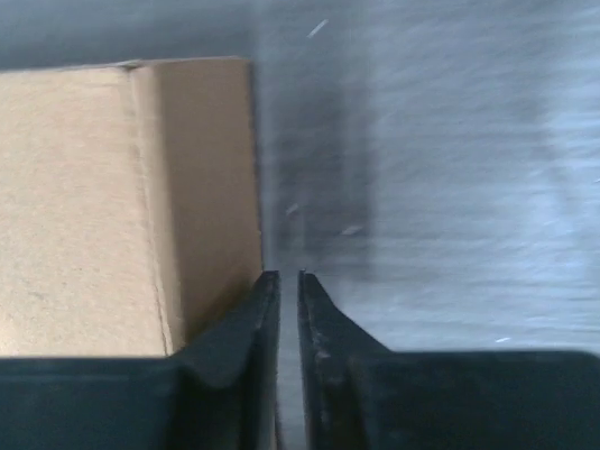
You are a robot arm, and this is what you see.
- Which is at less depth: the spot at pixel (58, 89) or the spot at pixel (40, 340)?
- The closer one is the spot at pixel (58, 89).
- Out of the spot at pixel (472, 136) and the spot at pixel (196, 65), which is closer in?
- The spot at pixel (196, 65) is the nearer one.
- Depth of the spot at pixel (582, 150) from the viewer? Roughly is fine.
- Roughly 0.13 m.
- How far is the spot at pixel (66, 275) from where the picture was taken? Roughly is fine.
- It's roughly 0.11 m from the lens.
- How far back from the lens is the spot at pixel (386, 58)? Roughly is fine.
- Its depth is about 0.13 m.
